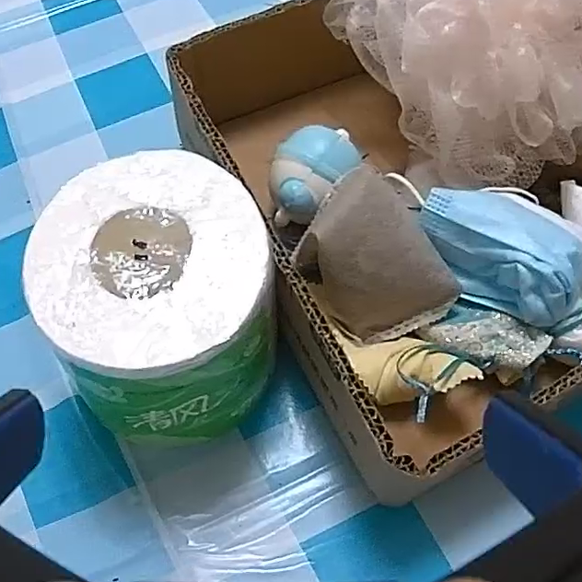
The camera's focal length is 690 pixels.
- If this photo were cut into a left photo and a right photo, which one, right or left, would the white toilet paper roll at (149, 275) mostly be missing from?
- right
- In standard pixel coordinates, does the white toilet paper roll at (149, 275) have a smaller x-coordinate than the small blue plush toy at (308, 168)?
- yes
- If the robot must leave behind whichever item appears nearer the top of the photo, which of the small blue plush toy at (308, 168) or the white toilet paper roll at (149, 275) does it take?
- the white toilet paper roll
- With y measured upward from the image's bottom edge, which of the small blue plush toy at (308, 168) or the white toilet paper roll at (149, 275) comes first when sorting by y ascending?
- the white toilet paper roll
